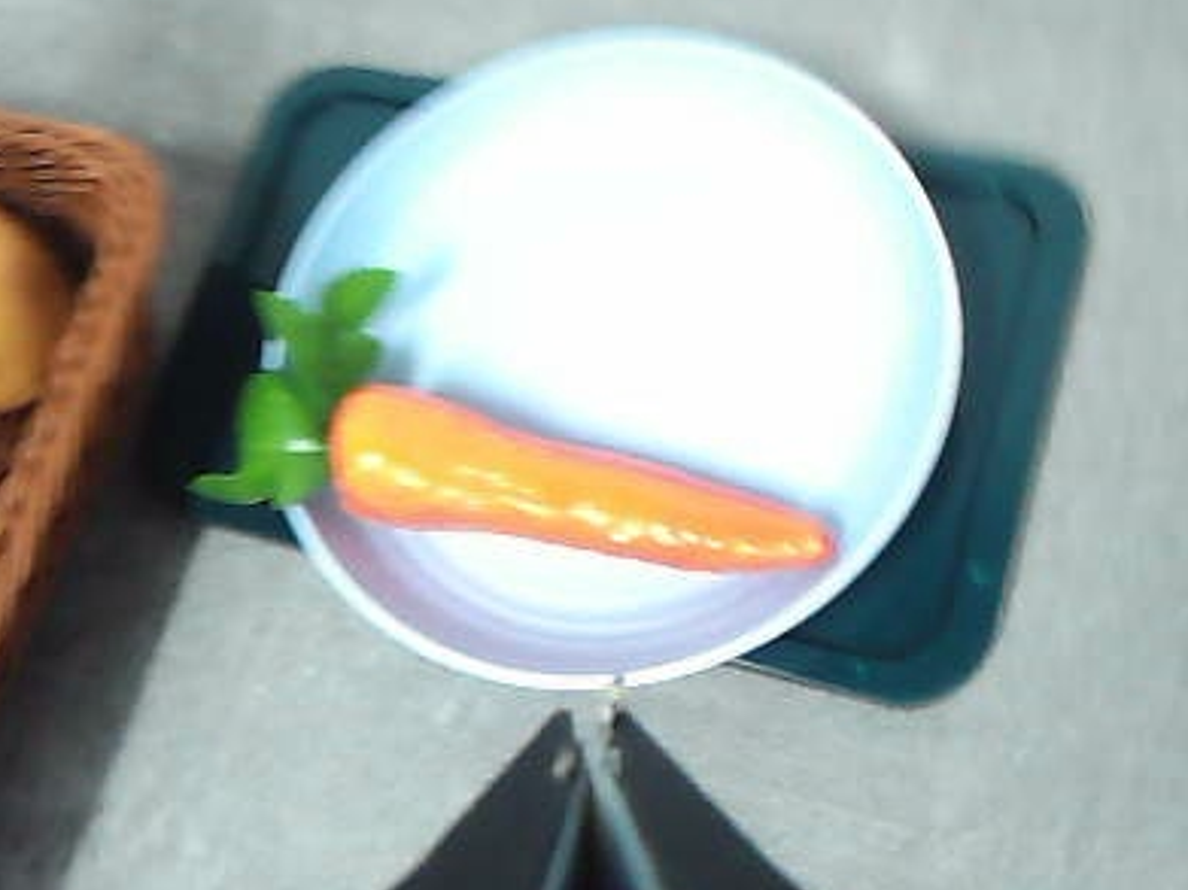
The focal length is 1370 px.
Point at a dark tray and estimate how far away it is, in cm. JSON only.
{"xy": [913, 624], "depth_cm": 36.0}
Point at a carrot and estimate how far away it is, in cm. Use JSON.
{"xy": [414, 457], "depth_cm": 36.3}
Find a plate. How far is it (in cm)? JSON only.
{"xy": [663, 250], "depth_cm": 40.5}
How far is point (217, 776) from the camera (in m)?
0.400
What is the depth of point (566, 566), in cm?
38.2
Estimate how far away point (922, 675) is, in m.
0.354
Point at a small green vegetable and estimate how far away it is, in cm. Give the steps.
Location: (284, 411)
Endpoints: (257, 499), (332, 284)
Apparent size = sqrt((332 - 257)**2 + (499 - 284)**2) = 228 px
True size ~ 6.5 cm
Distance from the camera = focal length * true size / apparent size = 1370 * 6.5 / 228 = 39.1 cm
